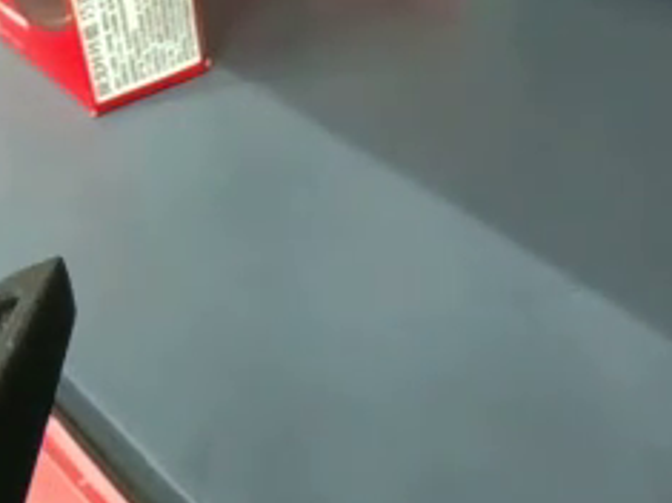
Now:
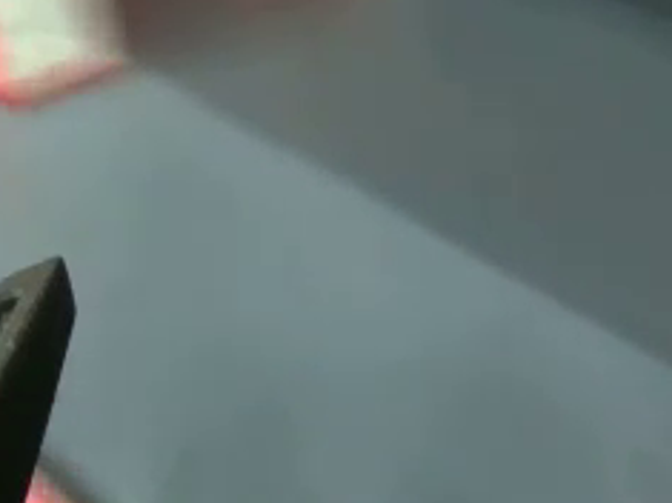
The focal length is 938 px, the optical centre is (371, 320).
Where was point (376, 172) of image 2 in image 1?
[464, 193]
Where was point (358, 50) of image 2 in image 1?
[447, 60]
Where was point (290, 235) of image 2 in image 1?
[373, 257]
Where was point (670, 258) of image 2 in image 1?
out of view
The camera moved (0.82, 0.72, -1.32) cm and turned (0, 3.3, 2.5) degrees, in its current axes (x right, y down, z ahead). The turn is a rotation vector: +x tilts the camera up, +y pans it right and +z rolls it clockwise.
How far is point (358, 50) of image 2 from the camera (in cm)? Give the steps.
Match in image 1: (447, 60)
Lens distortion: small
Corrected for the turn = (447, 60) rotated by (0, -3.3, -2.5) degrees = (381, 59)
Disparity in x = 381 - 358 = 23 px
Pixels from centre = 381 - 371 = 10 px
Depth = (focal length * move right - pixels from centre * move ahead) / disparity = (938 * 0.82 - 10 * (-1.32)) / 23 = (769.16 - (-13.2)) / 23 = 782.36 / 23 = 34.0 cm
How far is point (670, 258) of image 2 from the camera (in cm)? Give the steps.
Match in image 1: out of view, so can't triangulate
Estimated depth ≈ 24.7 cm
